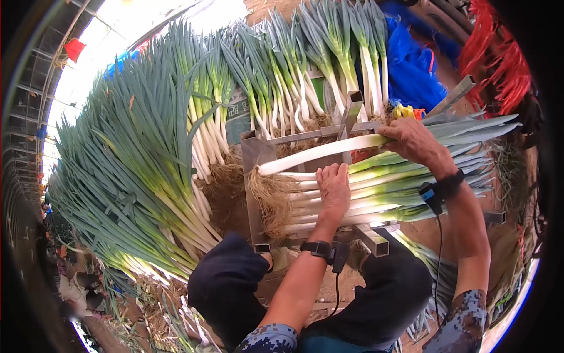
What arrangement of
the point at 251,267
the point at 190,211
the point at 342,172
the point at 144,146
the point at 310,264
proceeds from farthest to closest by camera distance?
the point at 190,211 > the point at 144,146 > the point at 342,172 > the point at 251,267 > the point at 310,264

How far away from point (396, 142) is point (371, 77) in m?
0.472

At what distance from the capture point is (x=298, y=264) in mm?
340

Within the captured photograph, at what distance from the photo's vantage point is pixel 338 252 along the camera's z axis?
355mm

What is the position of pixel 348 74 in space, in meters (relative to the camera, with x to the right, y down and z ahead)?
(0.303, -0.433, 0.622)

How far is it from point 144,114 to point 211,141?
32.9cm

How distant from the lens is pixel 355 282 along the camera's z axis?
61.3cm

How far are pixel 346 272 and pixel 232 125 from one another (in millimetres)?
834

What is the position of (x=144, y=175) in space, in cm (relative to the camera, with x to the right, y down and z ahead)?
(-50.9, -0.9, 56.5)

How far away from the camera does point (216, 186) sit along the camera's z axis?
75.3 centimetres

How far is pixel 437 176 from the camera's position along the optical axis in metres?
0.231

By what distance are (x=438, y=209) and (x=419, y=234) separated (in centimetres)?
49.1

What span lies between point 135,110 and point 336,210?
796 mm

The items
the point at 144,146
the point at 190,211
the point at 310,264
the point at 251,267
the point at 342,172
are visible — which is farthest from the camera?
the point at 190,211

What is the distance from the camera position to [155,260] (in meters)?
0.609

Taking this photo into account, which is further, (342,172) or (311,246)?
(342,172)

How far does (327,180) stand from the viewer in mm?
459

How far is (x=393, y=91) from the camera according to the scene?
620mm

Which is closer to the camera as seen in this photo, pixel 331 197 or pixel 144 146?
pixel 331 197

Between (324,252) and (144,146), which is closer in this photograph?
(324,252)

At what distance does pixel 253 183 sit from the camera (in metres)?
0.434

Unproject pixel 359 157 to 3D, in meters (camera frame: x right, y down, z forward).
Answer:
(0.328, -0.081, 0.650)

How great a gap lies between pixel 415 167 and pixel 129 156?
985 mm
